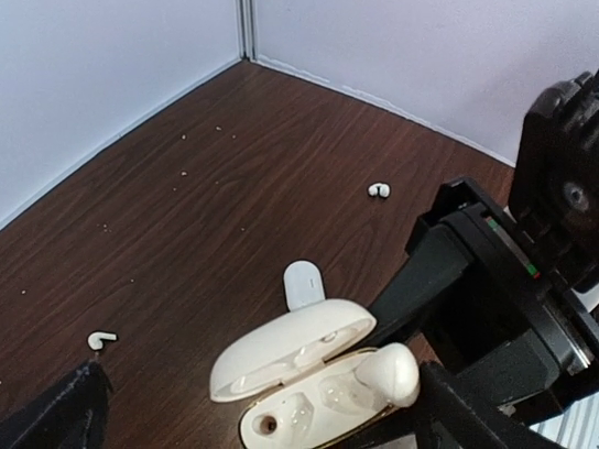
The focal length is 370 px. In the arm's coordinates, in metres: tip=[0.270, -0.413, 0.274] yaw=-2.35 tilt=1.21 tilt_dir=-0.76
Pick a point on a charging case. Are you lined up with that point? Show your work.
Charging case: at (318, 396)
Going straight down, the gripper lands at: (261, 394)
Error right in the image: about 0.017 m
Error up in the image: about -0.002 m
Image right, in the arm's axes = (cos(yaw), sin(yaw)) = (cos(-2.35), sin(-2.35)) = (-0.703, -0.711)
Image up, in the arm's axes = (-sin(yaw), cos(yaw)) = (0.711, -0.703)
Move = error right * image right + error up * image up = 0.017 * (-0.703, -0.711) + (-0.002) * (0.711, -0.703) = (-0.013, -0.011) m
Goal = tip + move = (0.270, -0.413) + (-0.013, -0.011) = (0.257, -0.424) m
Length of the move = sqrt((-0.013)^2 + (-0.011)^2) = 0.017 m
Lined up (within 0.02 m)? 0.017 < 0.02, so yes
